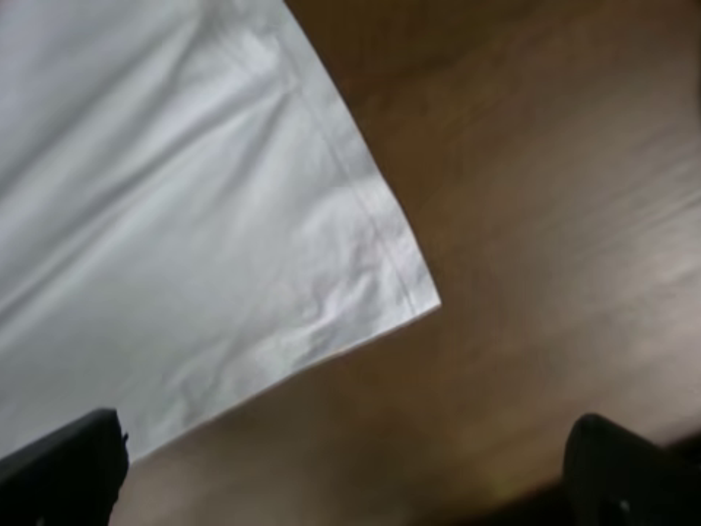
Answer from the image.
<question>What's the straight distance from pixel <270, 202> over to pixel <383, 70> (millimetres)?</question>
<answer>Somewhere around 107 millimetres.</answer>
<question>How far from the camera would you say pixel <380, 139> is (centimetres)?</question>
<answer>It's 29.3 centimetres away.</answer>
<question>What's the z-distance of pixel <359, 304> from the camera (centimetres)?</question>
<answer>That's 32.7 centimetres.</answer>
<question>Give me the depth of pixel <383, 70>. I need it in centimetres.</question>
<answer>That's 28.0 centimetres.</answer>
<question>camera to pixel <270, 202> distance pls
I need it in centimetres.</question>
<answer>Estimated at 30.8 centimetres.</answer>
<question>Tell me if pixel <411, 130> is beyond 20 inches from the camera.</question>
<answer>No.</answer>
